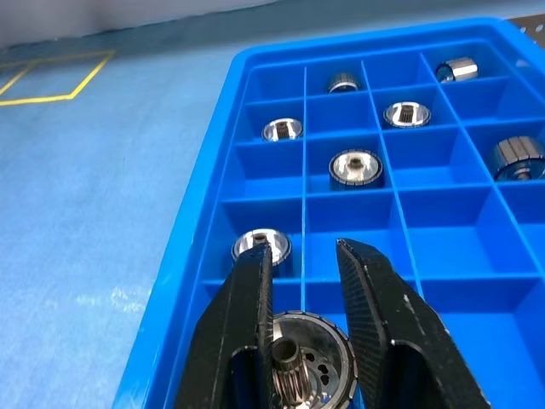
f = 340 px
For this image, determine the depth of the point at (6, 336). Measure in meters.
That's 0.203 m.
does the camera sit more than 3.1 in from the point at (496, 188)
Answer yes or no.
yes
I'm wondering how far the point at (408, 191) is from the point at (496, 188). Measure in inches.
Just about 1.8 in.
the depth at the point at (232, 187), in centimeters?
Looks like 22.2 cm.
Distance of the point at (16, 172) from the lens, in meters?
Around 0.329 m.
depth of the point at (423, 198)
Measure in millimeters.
Roughly 187 mm from the viewpoint.
